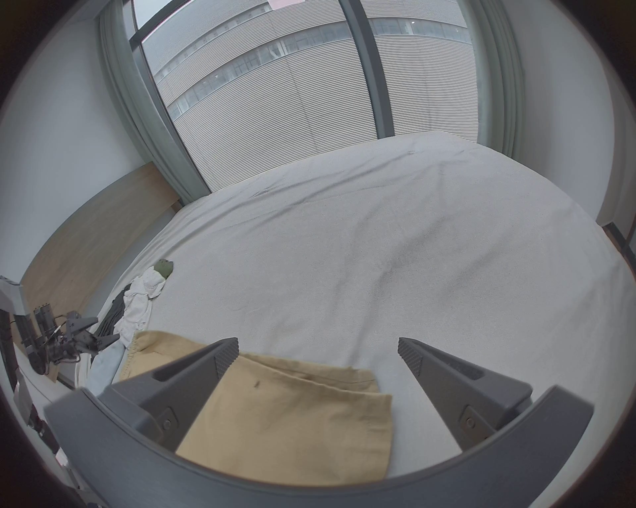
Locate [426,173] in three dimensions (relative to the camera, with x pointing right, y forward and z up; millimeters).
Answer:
(303, 400, 228)

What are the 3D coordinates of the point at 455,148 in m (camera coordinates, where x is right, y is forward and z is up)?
(0.547, 0.495, 0.421)

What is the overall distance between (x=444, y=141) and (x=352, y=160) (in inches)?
18.99

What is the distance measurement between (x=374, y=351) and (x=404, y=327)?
43 mm

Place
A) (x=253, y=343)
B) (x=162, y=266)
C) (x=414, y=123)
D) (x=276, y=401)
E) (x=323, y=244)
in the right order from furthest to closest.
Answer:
(x=414, y=123) > (x=162, y=266) > (x=323, y=244) > (x=253, y=343) > (x=276, y=401)

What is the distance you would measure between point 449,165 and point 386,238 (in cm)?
39.4

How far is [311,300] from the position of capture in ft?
0.772

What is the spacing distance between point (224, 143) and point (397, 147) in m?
1.107

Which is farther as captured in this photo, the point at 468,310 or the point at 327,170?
the point at 327,170

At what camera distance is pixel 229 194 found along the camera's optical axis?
87.5 cm

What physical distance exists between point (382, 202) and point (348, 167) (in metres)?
0.307

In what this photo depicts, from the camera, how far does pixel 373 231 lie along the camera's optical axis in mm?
299

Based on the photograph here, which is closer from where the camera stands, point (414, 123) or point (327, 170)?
point (327, 170)

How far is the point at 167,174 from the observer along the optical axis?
0.955 metres

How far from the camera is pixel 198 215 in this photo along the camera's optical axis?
0.771m

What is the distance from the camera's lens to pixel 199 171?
1.107m

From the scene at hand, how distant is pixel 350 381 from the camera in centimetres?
13.0

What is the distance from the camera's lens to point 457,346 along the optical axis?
132mm

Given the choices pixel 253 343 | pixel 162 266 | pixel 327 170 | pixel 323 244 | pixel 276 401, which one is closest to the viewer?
pixel 276 401

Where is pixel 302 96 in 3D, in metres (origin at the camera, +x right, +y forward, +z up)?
(-0.089, 0.816, 0.970)

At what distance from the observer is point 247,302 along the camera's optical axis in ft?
0.883

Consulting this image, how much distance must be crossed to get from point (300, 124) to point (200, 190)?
2.895ft
